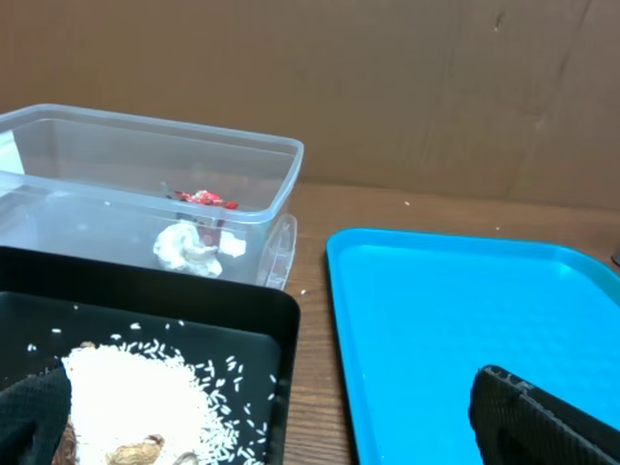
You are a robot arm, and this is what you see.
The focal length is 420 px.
[INFO] depth at the point at 583,371: 353 millimetres
[INFO] the point at 94,89–the point at 230,283 distance: 391 millimetres
[INFO] how much farther the point at 563,163 is than the point at 94,89: 86 millimetres
[INFO] the point at 443,182 to the point at 230,283 depth separation: 308 millimetres
